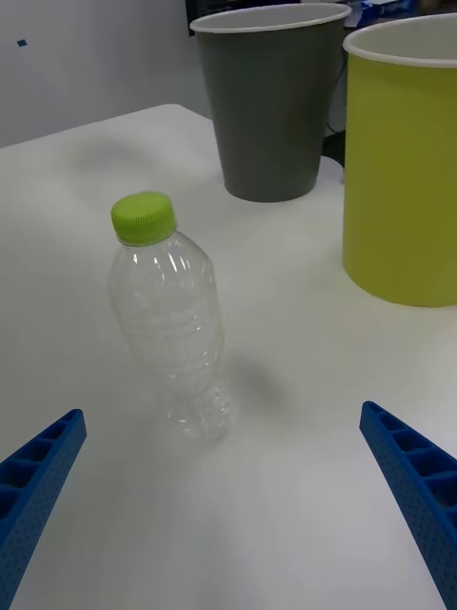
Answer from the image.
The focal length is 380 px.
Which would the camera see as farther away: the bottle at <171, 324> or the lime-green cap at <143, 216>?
the bottle
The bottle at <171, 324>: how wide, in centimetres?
approx. 6.2 cm
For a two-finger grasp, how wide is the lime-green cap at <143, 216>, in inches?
approx. 1.2 in
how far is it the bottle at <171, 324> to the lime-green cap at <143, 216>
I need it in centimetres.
approx. 6.2 cm
